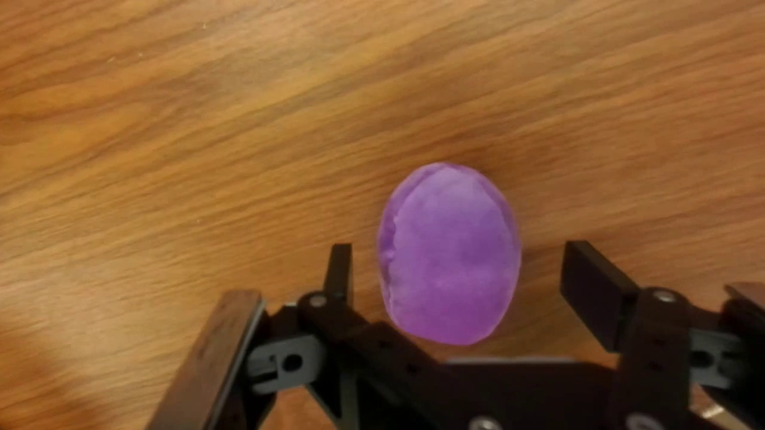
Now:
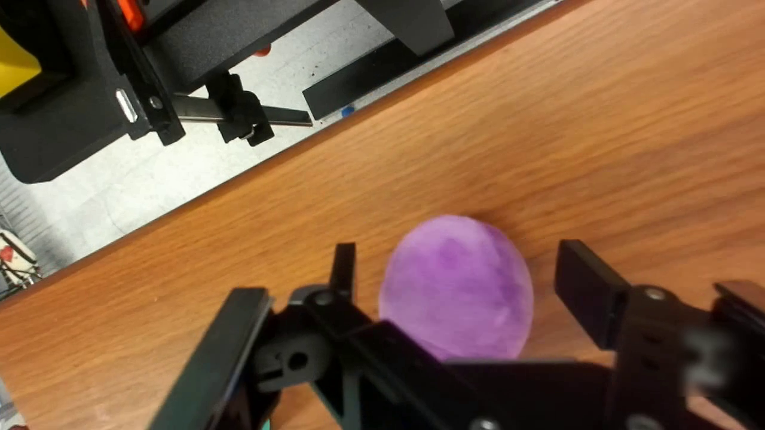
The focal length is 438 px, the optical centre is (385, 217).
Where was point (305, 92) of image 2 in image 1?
out of view
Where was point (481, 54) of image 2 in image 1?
out of view
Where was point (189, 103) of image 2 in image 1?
out of view
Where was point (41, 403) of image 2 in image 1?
out of view
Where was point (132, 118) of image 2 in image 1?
out of view
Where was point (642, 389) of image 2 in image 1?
on the gripper
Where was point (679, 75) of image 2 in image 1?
out of view
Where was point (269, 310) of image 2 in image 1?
on the gripper
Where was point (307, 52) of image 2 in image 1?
out of view
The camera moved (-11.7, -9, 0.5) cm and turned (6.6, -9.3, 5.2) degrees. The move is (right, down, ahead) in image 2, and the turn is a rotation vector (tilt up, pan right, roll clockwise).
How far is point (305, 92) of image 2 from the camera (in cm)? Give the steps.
Match in image 1: out of view, so can't triangulate
Estimated depth ≈ 97.1 cm
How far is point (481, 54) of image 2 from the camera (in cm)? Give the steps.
Match in image 1: out of view, so can't triangulate
Estimated depth ≈ 18.7 cm
